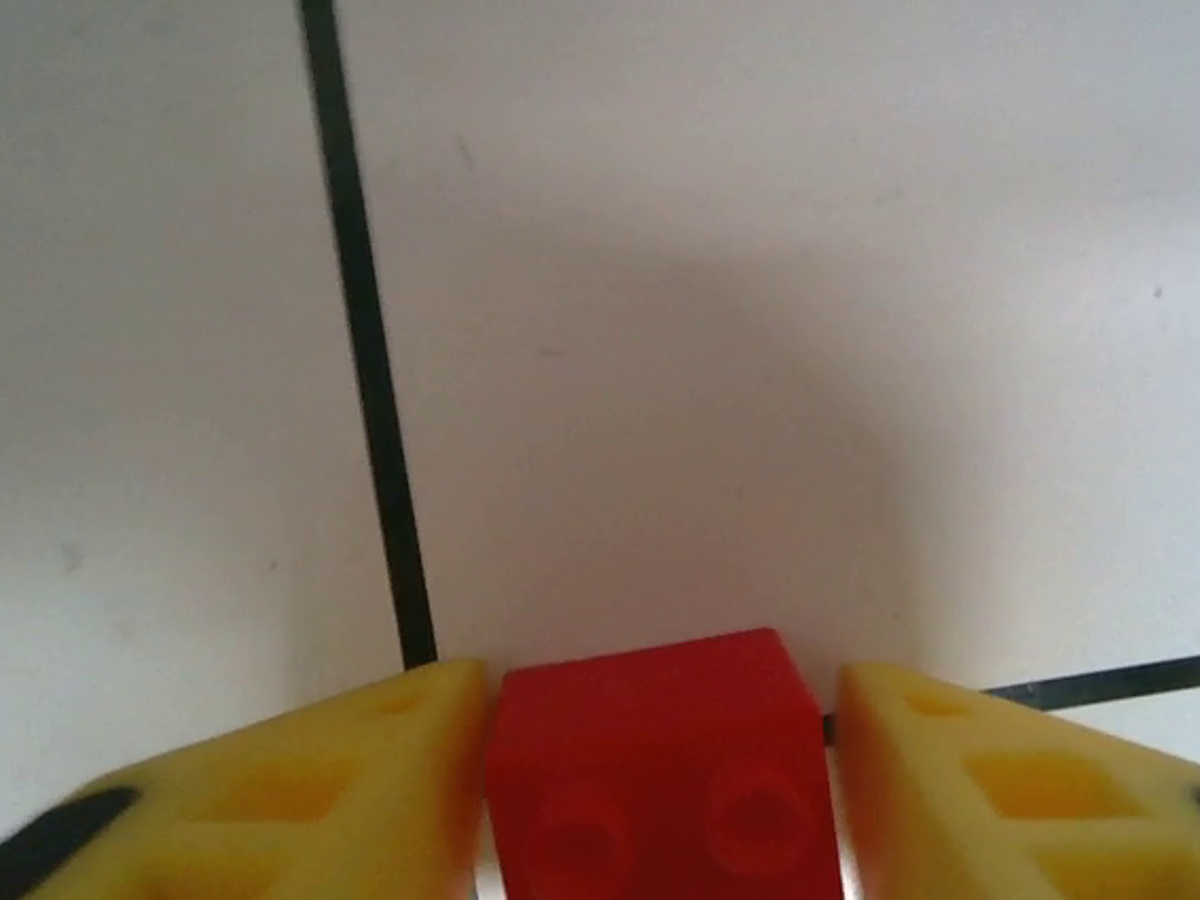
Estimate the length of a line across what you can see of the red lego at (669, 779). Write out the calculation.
Real size ~ 3.1 cm
Endpoints: (488, 802), (826, 761)
Size in the image = sqrt((826 - 488)**2 + (802 - 761)**2) = 340 px
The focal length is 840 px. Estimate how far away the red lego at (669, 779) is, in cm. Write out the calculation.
Depth = focal length * real size / size in the image = 840 * 3.1 / 340 = 7.7 cm
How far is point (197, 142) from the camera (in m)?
0.09
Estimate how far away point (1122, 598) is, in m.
0.10
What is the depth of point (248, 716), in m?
0.09
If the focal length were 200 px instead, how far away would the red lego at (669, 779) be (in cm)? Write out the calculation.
Depth = focal length * real size / size in the image = 200 * 3.1 / 340 = 1.8 cm
